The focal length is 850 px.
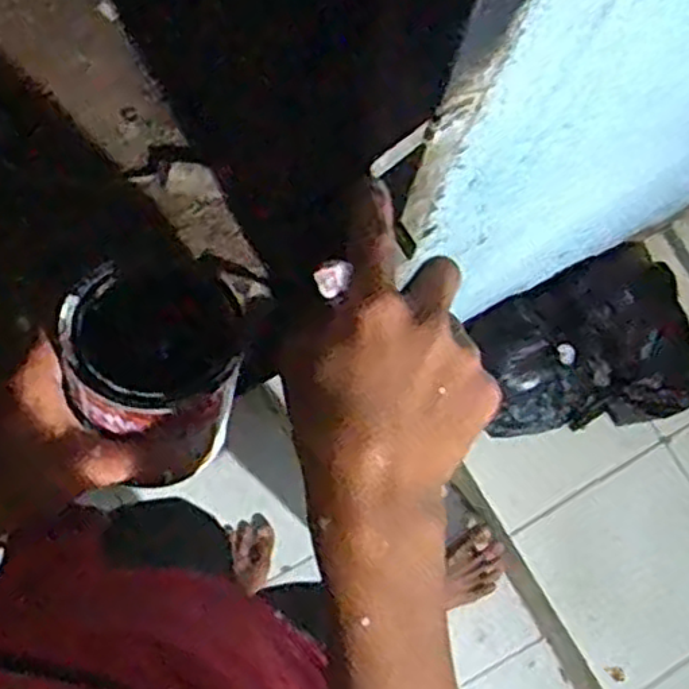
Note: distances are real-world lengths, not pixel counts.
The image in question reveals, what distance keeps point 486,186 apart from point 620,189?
29.9 cm

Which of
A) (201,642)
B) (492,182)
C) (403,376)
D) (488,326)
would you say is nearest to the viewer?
(403,376)

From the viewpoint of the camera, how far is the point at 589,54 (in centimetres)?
47.4

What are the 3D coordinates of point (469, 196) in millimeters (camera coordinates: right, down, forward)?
(94, -111, 645)

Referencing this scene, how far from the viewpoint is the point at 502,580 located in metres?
1.359

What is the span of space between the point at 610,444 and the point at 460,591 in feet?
1.096

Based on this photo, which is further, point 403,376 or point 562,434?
point 562,434

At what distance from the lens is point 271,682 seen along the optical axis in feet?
1.635

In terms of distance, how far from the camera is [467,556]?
1.338 metres

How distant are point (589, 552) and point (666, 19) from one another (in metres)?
1.100

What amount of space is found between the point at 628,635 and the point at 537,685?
0.547ft

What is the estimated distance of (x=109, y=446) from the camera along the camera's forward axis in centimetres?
48.3

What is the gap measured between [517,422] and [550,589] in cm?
31.2

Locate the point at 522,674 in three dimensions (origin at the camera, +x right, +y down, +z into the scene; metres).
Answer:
(0.289, 0.537, 1.381)

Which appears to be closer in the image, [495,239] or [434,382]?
[434,382]

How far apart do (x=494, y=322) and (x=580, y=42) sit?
857mm

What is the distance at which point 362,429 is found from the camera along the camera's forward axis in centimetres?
37.4

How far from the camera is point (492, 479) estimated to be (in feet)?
4.445

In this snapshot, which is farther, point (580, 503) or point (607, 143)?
point (580, 503)

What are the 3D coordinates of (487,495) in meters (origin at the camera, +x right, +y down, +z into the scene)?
(0.226, 0.240, 1.354)

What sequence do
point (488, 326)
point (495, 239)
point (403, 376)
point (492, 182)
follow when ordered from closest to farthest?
point (403, 376)
point (492, 182)
point (495, 239)
point (488, 326)

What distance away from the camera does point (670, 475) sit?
1378 mm

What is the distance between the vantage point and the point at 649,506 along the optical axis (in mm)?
1387
